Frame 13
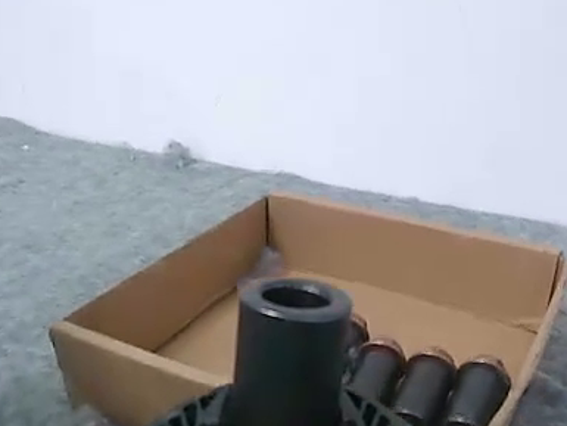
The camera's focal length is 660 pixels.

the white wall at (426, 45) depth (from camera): 43 centimetres
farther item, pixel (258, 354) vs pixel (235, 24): Pixel (235, 24)
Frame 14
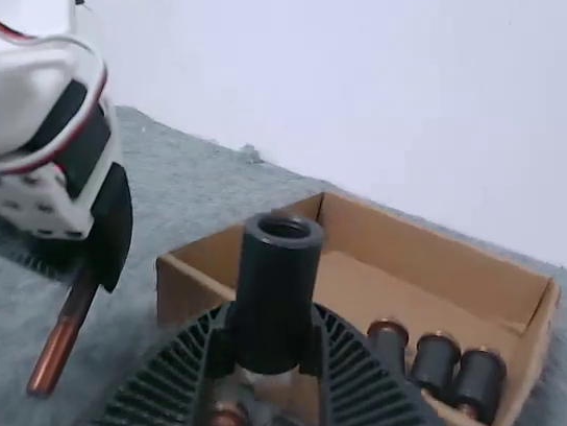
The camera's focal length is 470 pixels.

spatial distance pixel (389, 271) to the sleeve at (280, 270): 22 centimetres
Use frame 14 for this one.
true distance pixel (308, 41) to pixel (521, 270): 31 centimetres
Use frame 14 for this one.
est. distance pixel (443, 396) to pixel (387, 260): 12 centimetres
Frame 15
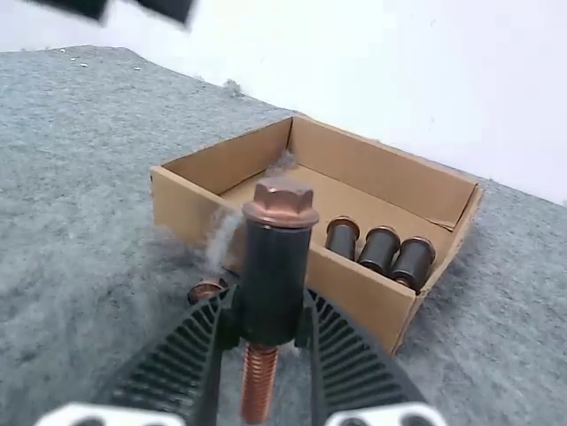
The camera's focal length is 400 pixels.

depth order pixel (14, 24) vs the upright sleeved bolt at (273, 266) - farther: Pixel (14, 24)
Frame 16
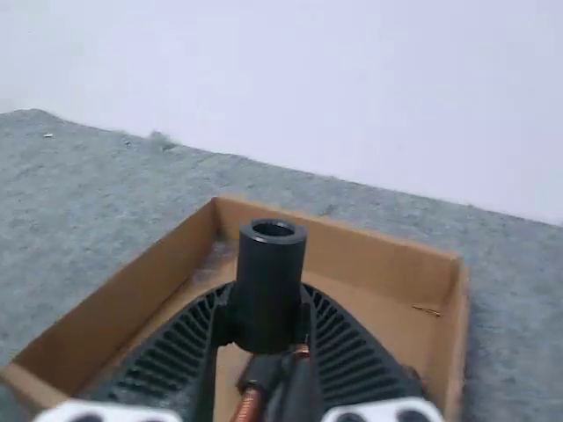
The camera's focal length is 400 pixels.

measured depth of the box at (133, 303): 21 centimetres
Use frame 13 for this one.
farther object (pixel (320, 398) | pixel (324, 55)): Pixel (324, 55)
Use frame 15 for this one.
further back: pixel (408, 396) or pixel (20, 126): Pixel (20, 126)
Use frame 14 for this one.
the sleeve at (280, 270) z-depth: 10 centimetres
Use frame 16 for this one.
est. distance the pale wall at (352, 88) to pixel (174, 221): 18 centimetres
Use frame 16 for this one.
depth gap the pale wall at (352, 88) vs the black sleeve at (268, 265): 23 centimetres
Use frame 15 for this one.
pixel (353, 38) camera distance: 42 centimetres
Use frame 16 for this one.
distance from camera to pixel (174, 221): 31 centimetres
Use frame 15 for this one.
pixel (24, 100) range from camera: 39 centimetres
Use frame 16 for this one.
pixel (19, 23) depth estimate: 47 centimetres
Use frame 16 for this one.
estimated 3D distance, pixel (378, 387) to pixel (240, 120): 35 centimetres
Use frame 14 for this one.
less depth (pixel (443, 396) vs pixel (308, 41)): Pixel (443, 396)
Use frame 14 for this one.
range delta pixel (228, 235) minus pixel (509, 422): 10 centimetres
